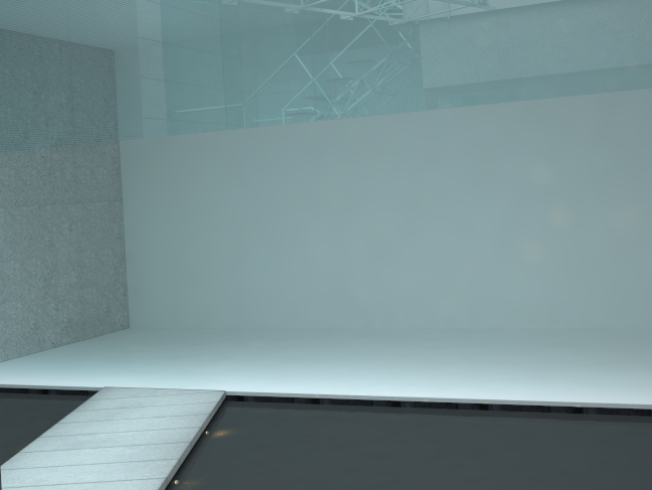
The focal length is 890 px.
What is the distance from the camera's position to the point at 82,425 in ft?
16.1

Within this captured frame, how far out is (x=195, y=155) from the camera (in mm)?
8177

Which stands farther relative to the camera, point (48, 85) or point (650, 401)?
point (48, 85)

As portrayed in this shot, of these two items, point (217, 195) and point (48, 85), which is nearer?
point (48, 85)

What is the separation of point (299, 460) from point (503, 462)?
3.04 ft

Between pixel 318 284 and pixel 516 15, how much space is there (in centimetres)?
367

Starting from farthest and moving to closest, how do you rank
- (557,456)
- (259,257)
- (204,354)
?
(259,257) → (204,354) → (557,456)

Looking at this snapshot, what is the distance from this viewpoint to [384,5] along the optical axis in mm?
4895

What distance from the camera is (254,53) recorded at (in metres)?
5.26

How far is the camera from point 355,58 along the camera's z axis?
4992 millimetres

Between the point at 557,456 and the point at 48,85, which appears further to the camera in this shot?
the point at 48,85

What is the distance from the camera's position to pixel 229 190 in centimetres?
805

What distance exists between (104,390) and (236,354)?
1.23 metres

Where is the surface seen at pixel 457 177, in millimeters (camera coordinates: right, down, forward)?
(1065, -544, 7155)

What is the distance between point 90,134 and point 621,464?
379cm

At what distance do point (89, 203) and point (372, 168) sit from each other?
8.60ft

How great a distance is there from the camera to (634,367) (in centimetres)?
533

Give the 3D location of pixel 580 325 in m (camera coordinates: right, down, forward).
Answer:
(1.95, 0.61, 6.85)

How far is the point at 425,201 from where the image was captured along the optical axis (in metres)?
7.29

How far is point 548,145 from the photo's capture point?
22.4ft

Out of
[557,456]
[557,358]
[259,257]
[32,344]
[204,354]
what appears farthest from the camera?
[259,257]

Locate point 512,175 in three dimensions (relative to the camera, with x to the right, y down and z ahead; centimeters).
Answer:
(148, -55, 697)

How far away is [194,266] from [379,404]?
3.58m
